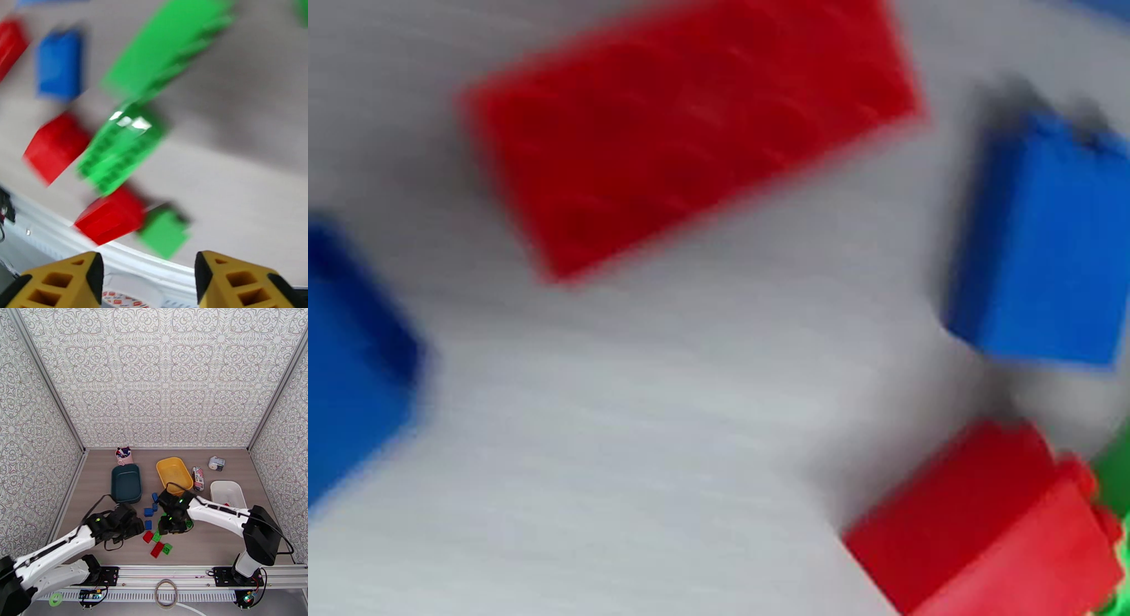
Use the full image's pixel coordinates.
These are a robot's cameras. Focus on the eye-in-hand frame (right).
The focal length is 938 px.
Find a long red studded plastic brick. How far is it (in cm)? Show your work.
Pixel: (694, 109)
Edge pixels: (652, 7), (739, 198)
Apparent span = sqrt((739 - 652)^2 + (198 - 7)^2) = 210 px
True span: about 3.1 cm
Distance from the camera = focal length * true span / apparent span = 938 * 3.1 / 210 = 13.8 cm
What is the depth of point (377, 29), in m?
0.133
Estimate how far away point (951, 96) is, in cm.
16.7
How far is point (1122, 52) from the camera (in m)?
0.176
